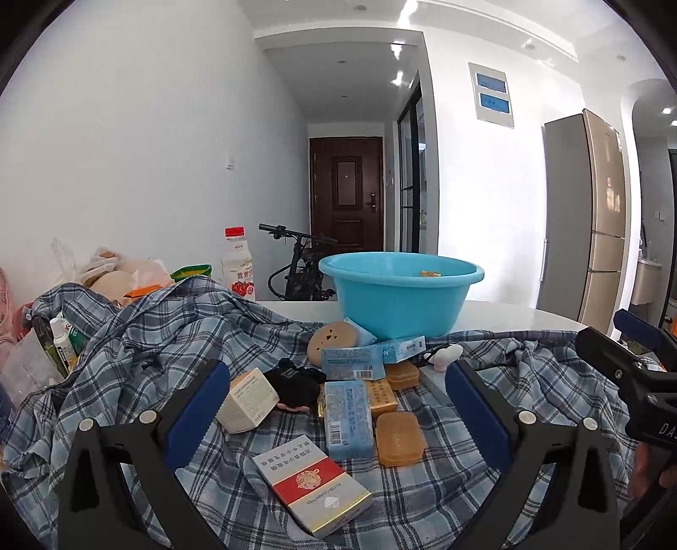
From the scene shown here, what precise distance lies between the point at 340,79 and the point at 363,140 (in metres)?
1.68

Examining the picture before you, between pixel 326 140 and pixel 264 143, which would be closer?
pixel 264 143

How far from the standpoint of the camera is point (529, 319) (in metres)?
0.48

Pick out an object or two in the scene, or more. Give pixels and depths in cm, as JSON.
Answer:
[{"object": "black plush", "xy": [296, 381], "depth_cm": 26.2}, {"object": "orange case", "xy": [399, 438], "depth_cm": 21.0}, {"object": "light blue basin", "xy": [400, 291], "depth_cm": 35.5}, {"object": "red-capped bottle", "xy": [238, 264], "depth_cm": 49.6}, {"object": "blue box", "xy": [348, 419], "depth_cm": 22.1}, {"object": "red-and-white cigarette box", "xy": [313, 487], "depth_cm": 15.2}]

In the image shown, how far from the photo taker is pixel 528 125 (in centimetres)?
127.6

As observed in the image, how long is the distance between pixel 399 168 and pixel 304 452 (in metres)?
3.50

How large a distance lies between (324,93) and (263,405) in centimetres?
347.7

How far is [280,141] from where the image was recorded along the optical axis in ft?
7.44

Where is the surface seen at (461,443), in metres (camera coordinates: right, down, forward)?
(0.124, 0.159, 0.207)

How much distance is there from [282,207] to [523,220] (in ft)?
7.19

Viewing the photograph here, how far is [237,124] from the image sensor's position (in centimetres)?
131.0

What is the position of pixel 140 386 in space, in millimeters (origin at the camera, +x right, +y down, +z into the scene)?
(-223, 114, 214)

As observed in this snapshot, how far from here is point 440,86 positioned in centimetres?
128.6

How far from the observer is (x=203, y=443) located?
0.611 feet

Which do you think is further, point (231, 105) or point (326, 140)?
point (326, 140)

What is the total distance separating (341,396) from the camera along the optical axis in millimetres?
241

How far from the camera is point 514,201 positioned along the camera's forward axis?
1476 millimetres

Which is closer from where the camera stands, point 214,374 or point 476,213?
point 214,374
